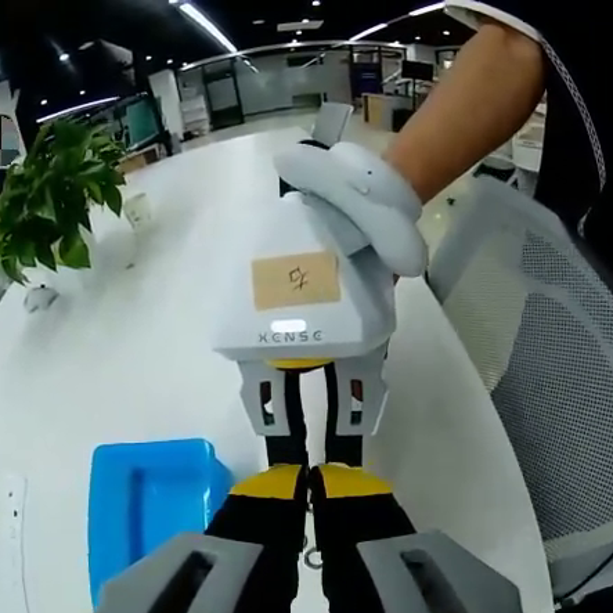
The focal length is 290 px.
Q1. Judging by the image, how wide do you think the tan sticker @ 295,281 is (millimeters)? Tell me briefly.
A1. To fit around the tan sticker @ 295,281, the fingers should spread 15mm.

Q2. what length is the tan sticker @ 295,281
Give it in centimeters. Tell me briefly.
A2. Measured along its longest side, the tan sticker @ 295,281 is about 2.5cm.

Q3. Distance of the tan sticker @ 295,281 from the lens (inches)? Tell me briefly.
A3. In camera coordinates, the tan sticker @ 295,281 has a depth of 3.3in.

